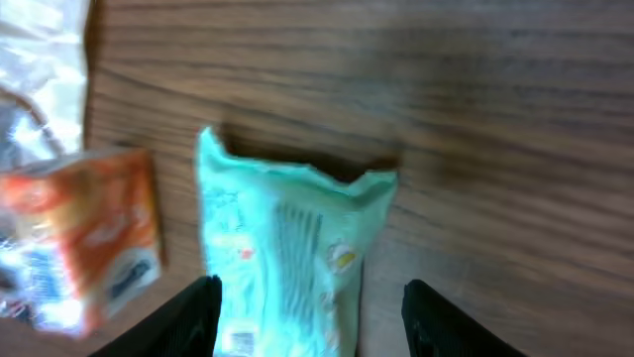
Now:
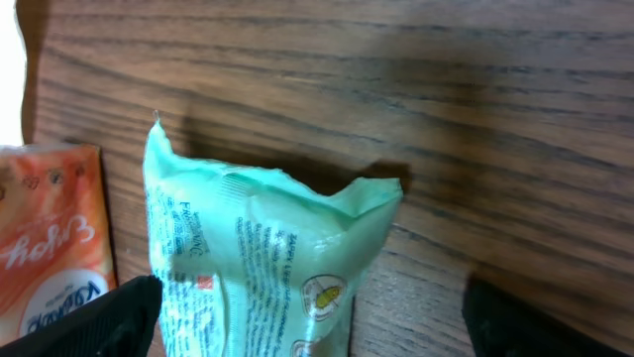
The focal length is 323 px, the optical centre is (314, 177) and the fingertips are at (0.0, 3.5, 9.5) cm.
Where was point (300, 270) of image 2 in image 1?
[324, 241]
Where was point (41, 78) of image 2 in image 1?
[95, 93]
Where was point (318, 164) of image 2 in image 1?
[332, 158]
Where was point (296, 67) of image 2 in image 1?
[312, 84]
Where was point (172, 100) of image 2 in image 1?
[210, 110]
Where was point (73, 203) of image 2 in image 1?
[131, 196]
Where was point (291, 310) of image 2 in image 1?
[317, 271]
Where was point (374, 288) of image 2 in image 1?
[378, 252]
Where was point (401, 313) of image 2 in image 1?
[398, 270]
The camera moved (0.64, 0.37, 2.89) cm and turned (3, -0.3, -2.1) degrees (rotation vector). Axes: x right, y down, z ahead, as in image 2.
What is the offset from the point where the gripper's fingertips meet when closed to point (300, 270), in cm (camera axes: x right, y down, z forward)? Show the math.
Same point in image 1: (324, 241)
Lens distortion: small
Without the rotation = (324, 241) rotated by (-3, 0.3, 2.1) degrees = (323, 259)
Disparity in x = 323 - 300 = 23 px
Pixels from centre = 323 - 314 = 9 px
Depth = (focal length * move right - pixels from centre * move ahead) / disparity = (323 * 0.64 - 9 * 2.89) / 23 = (206.72 - 26.01) / 23 = 180.71 / 23 = 7.9 cm
Right of the camera = (x - centre x) * depth / focal length = (300 - 314) * 7.9 / 323 = -0.3 cm
Down from the camera = (y - centre y) * depth / focal length = (270 - 177) * 7.9 / 323 = 2.3 cm
From the fingertips = (right, down, depth) - fingertips = (-0.3, 2.3, 7.9) - (0.0, 3.5, 9.5) = (-0.3, -1.2, -1.6) cm
Between the fingers? maybe
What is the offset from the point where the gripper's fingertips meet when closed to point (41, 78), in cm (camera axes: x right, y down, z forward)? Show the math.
Same point in image 1: (95, 93)
Lens distortion: small
Without the rotation = (95, 93) rotated by (-3, 0.3, 2.1) degrees = (103, 103)
Disparity in x = 103 - 41 = 62 px
Pixels from centre = 103 - 314 = -211 px
Depth = (focal length * move right - pixels from centre * move ahead) / disparity = (323 * 0.64 - (-211) * 2.89) / 62 = (206.72 - (-609.79)) / 62 = 816.51 / 62 = 13.2 cm
Right of the camera ~ -11.3 cm
Down from the camera ~ -4.1 cm
From the fingertips = (right, down, depth) - fingertips = (-11.3, -4.1, 13.2) - (0.0, 3.5, 9.5) = (-11.3, -7.6, 3.7) cm
Between the fingers? no
